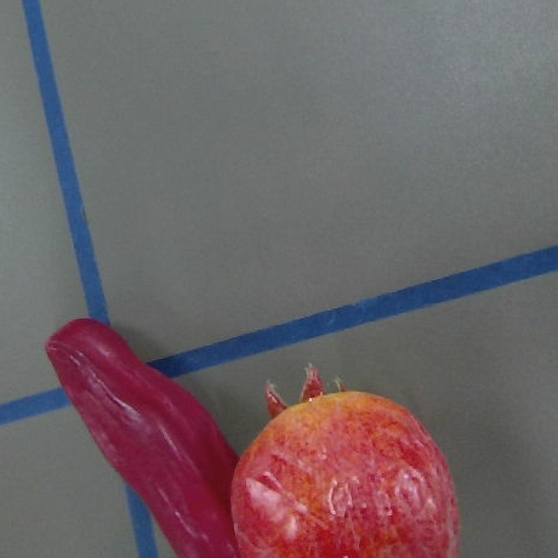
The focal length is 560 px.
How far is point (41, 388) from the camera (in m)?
0.276
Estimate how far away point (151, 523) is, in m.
0.256
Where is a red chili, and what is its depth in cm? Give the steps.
Pixel: (151, 427)
Endpoints: (115, 467), (200, 404)
Size in pixels = √((200 − 115)² + (467 − 404)²) = 106 px
Actual size ≈ 4.3 cm
Depth = focal length × actual size ÷ size in pixels = 560 × 4.3 ÷ 106 = 22.7 cm
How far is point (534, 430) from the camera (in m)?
0.222
